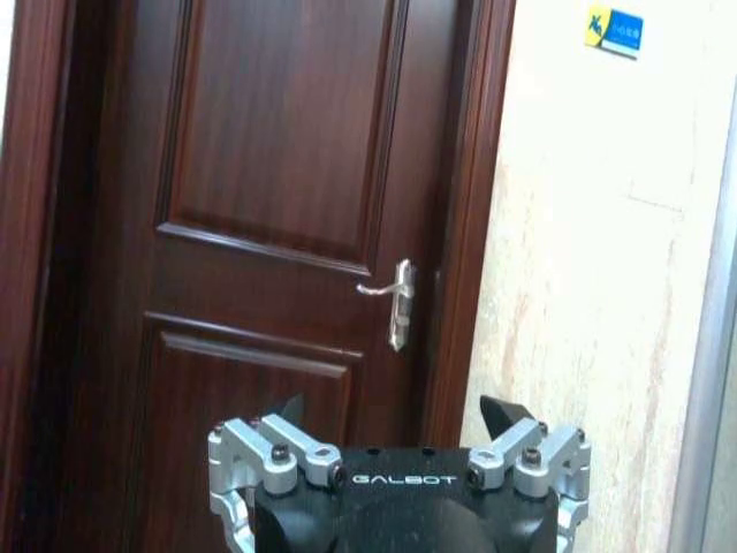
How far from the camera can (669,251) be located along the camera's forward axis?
77.0 centimetres

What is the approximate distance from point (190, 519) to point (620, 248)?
0.990 meters

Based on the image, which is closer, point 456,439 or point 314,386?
point 456,439

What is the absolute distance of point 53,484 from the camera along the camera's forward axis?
713 mm

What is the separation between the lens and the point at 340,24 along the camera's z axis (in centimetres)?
77.8

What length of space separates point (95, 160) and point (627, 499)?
1.175m

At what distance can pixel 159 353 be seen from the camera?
760 mm

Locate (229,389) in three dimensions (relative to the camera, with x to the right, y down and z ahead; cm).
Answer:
(-29.9, 17.0, 78.5)

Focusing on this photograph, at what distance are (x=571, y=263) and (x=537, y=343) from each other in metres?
0.140

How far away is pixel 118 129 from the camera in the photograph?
0.726 metres

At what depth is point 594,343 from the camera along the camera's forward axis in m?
0.760

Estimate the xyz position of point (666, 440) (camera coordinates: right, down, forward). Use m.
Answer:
(0.613, 0.250, 0.779)

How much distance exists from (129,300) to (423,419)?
2.004 ft

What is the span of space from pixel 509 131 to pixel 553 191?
0.126 m

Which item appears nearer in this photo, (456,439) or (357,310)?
(456,439)

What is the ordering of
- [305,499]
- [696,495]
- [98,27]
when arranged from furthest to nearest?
[696,495], [98,27], [305,499]

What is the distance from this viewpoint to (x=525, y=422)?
0.163 metres

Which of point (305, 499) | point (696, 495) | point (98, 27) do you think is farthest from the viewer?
point (696, 495)

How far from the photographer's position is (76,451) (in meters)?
0.742

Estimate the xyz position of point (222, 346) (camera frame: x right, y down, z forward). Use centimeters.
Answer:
(-31.1, 10.1, 77.9)

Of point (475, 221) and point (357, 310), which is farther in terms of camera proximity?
point (357, 310)

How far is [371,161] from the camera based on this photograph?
2.606ft

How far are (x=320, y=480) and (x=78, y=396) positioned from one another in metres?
0.822
